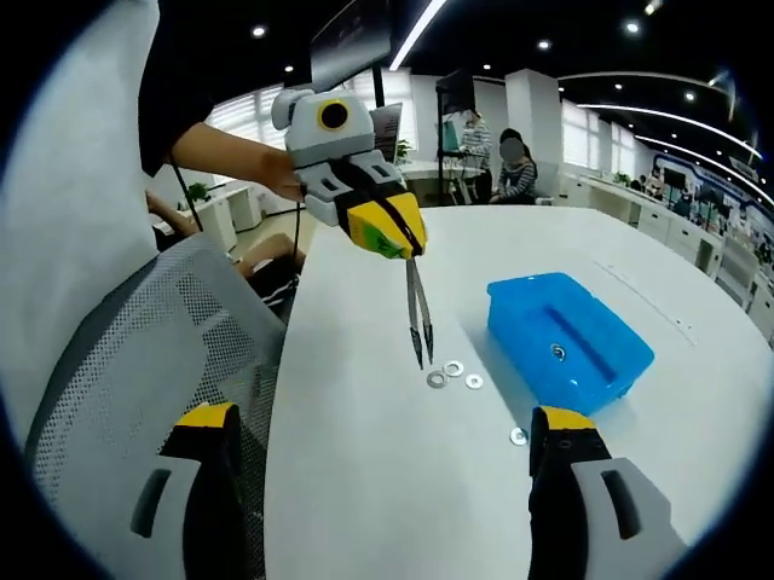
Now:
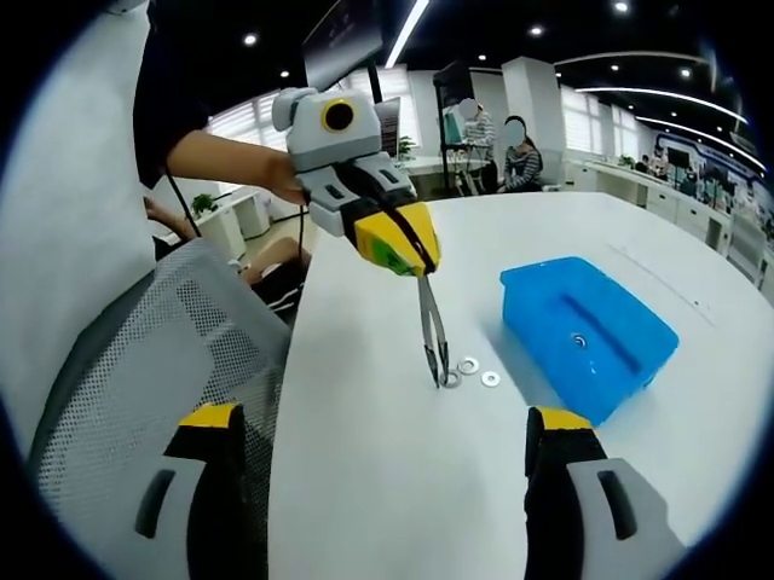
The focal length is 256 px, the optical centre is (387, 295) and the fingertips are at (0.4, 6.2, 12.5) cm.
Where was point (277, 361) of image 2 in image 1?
[270, 354]
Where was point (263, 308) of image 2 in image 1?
[257, 302]
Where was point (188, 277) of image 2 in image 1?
[187, 270]
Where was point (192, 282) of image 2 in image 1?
[192, 274]
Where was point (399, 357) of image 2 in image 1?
[387, 355]
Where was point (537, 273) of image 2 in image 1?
[523, 286]
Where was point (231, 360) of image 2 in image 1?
[225, 350]
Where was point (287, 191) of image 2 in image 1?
[284, 187]
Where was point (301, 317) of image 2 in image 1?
[295, 312]
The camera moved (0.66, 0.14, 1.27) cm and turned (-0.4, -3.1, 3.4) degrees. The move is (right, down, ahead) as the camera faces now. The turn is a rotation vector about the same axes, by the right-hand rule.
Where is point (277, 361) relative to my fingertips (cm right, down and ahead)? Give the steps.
Same point in image 1: (270, 354)
Lens distortion: too large to triangulate
Depth ≈ 26.9 cm
Right of the camera ≈ -12.7 cm
Down from the camera ≈ 7.7 cm
From the fingertips = (right, down, depth) - fingertips = (-12.7, 7.7, 26.9) - (0.4, 6.2, 12.5) = (-13.1, 1.5, 14.4) cm
Between the fingers? no
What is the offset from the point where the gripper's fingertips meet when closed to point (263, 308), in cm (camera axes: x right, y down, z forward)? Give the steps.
Same point in image 1: (257, 302)
Lens distortion: too large to triangulate
Depth ≈ 27.0 cm
Right of the camera ≈ -14.3 cm
Down from the camera ≈ 1.5 cm
From the fingertips = (right, down, depth) - fingertips = (-14.3, 1.5, 27.0) - (0.4, 6.2, 12.5) = (-14.7, -4.7, 14.5) cm
Between the fingers? no
